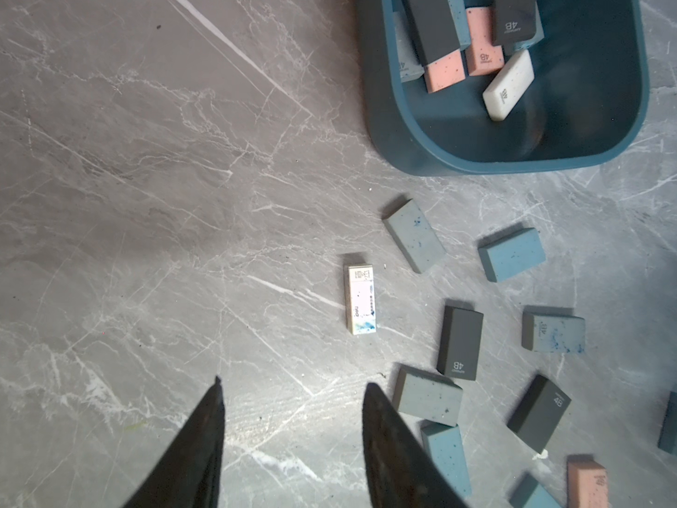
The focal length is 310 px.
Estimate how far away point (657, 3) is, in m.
0.275
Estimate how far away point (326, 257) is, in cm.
21.8
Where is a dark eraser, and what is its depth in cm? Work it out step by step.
Pixel: (543, 406)
Opposite edges: (523, 440), (556, 385)
Apparent size = √((556 − 523)² + (440 − 385)²) = 64 px
Real size ≈ 4.5 cm
Distance from the camera = focal length × real size ÷ apparent size = 310 × 4.5 ÷ 64 = 21.8 cm
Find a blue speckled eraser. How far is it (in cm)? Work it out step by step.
Pixel: (511, 255)
Opposite edges: (483, 267), (540, 242)
Apparent size = √((540 − 483)² + (267 − 242)²) = 62 px
Real size ≈ 4.8 cm
Distance from the camera = focal length × real size ÷ apparent size = 310 × 4.8 ÷ 62 = 24.0 cm
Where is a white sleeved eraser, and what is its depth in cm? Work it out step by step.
Pixel: (502, 94)
Opposite edges: (488, 112), (530, 58)
Apparent size = √((530 − 488)² + (112 − 58)²) = 68 px
Real size ≈ 4.8 cm
Distance from the camera = focal length × real size ÷ apparent size = 310 × 4.8 ÷ 68 = 21.9 cm
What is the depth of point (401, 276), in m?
0.225
